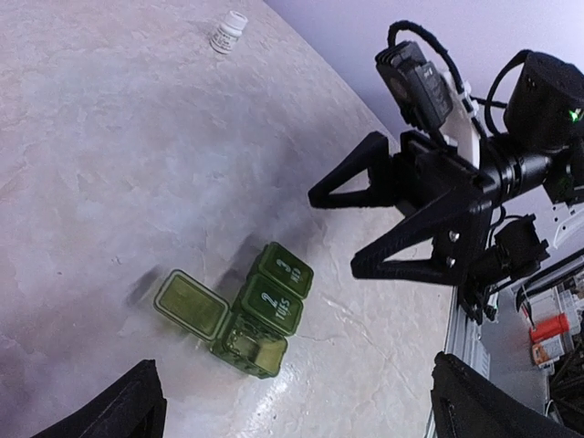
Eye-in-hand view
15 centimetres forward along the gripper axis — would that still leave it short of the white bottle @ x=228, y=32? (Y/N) Y.
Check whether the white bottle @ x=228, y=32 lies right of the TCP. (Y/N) N.
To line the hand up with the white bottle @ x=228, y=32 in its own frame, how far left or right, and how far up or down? Left: 7.6 centimetres, up: 14.0 centimetres.
